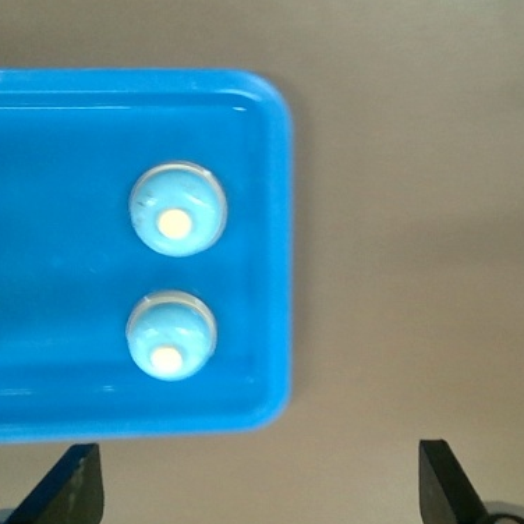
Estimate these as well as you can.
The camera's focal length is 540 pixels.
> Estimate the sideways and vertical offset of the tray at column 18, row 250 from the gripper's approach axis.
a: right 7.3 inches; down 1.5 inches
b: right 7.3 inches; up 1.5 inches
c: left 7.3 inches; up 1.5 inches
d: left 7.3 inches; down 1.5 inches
c
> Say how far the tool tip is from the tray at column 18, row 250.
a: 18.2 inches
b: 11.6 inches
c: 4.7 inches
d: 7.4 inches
b
